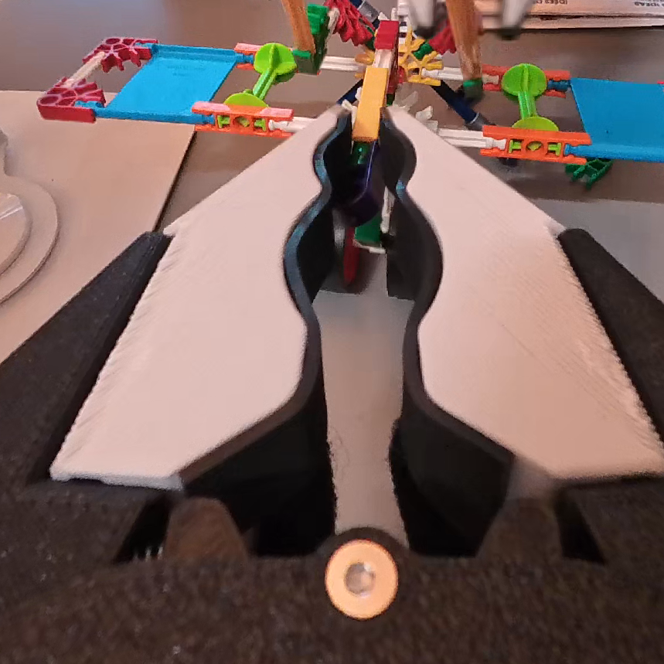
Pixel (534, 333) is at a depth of 7.9 cm.
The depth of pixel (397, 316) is 26.5 cm.
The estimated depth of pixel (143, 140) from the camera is 32.9 cm.
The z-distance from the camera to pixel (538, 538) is 6.2 cm.
